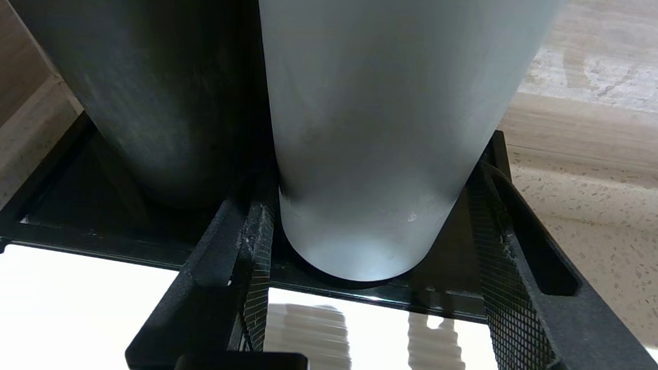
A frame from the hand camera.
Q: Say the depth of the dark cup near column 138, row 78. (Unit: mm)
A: Around 110 mm
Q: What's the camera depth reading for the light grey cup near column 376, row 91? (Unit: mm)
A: Around 78 mm
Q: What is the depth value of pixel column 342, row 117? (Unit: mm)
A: Around 86 mm
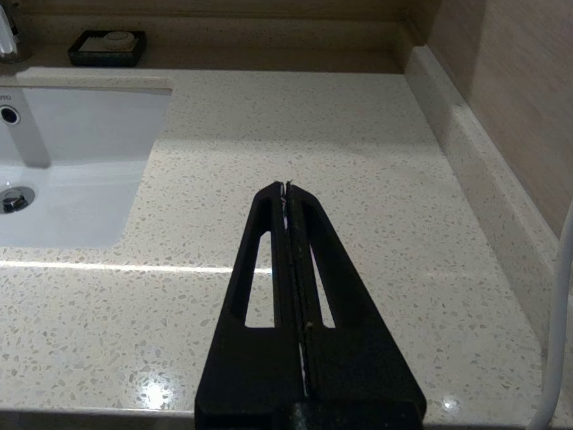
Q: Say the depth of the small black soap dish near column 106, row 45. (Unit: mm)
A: Around 548 mm
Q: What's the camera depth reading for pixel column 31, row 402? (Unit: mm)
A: Around 229 mm
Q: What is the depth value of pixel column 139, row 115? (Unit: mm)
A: Around 547 mm
